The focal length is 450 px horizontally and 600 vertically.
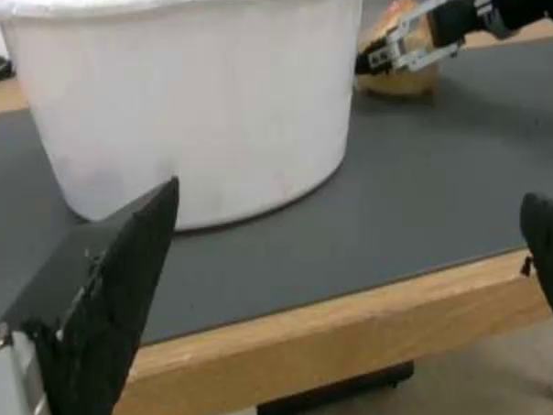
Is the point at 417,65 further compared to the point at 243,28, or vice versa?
the point at 417,65

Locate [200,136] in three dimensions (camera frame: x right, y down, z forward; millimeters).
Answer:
(-40, -29, 247)

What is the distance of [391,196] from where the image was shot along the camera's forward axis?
0.275m

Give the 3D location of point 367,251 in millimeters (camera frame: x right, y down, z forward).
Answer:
(48, 17, 232)

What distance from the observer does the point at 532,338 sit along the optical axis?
1.303m

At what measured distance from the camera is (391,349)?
20.6 centimetres

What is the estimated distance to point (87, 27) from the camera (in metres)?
0.211

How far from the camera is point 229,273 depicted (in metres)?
0.233

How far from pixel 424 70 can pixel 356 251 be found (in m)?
0.240

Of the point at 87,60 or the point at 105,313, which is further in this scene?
the point at 87,60

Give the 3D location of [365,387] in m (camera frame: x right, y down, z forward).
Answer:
(0.256, 0.382, 1.246)

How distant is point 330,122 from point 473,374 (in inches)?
45.72

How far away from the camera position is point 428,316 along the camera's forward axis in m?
0.205

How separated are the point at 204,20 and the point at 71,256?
5.55 inches

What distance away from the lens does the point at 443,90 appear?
0.440 meters

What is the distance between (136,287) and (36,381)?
0.032 metres

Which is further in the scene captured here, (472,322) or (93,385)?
(472,322)

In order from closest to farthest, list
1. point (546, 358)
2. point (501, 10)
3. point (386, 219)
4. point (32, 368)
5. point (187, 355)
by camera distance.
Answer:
point (32, 368) < point (187, 355) < point (386, 219) < point (501, 10) < point (546, 358)

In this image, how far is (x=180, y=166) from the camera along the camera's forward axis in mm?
251

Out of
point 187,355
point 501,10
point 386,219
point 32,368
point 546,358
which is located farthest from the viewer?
point 546,358

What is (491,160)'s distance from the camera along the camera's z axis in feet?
0.983

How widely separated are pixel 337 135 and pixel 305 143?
0.104 feet

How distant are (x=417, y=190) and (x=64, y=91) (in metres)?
0.205
